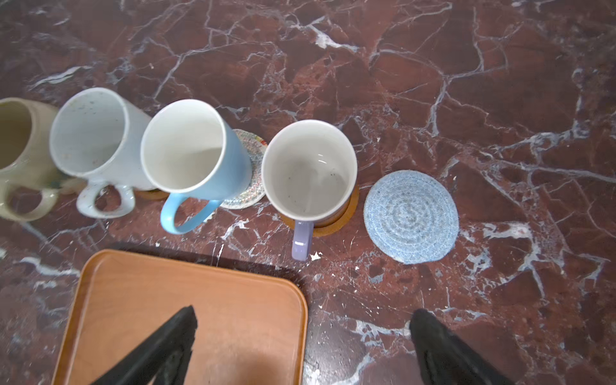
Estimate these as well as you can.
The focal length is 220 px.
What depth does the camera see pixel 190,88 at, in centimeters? approx. 34.0 cm
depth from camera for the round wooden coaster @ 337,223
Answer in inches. approx. 10.4 in
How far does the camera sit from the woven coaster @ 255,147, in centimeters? approx. 30.2 cm
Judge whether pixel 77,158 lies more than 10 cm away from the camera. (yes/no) yes
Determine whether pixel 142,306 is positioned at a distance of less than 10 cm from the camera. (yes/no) no
